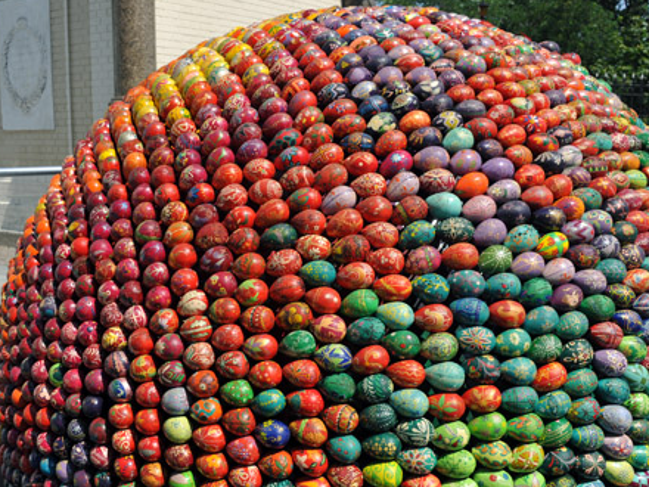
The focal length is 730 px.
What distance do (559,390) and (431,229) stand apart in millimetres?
415

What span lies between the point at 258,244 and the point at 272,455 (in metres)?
0.43

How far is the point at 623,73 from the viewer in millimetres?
22966

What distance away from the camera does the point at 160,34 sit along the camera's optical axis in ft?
31.0

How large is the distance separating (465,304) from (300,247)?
0.35m

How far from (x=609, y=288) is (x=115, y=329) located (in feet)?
3.45

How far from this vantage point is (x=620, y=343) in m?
1.51

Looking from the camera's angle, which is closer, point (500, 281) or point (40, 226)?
point (500, 281)

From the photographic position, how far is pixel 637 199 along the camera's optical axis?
1.63 metres

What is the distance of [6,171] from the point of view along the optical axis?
4254mm

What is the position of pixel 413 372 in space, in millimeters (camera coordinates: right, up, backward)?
(172, -249, -1404)

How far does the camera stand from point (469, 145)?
1548mm

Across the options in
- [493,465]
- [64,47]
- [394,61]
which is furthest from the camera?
[64,47]

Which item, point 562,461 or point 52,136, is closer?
point 562,461

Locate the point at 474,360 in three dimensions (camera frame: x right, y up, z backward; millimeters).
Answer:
(292, -229, -1420)

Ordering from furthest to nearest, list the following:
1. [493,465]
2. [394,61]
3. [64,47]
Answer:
[64,47] > [394,61] > [493,465]

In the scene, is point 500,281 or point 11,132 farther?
point 11,132

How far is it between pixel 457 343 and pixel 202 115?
775 millimetres

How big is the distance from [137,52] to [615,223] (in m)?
8.39

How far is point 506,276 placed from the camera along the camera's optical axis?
1.45m

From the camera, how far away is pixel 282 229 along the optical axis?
1480mm

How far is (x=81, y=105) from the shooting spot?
1013cm

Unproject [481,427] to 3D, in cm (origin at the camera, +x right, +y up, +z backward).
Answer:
(31, -36, -142)
